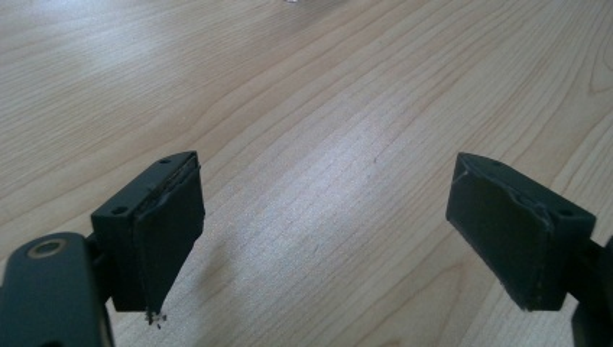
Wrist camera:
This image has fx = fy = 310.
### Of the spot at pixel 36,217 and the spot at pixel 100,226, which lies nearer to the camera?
spot at pixel 100,226

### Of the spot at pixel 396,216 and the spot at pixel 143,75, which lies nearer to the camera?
spot at pixel 396,216

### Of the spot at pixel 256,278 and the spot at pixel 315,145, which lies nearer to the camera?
spot at pixel 256,278

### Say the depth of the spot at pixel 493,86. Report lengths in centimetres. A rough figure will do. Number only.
17

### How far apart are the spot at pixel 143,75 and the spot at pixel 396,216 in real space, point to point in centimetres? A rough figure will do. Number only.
14

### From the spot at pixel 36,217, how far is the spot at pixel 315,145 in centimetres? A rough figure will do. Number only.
12

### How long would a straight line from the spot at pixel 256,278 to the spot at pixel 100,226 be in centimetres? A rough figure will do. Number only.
6

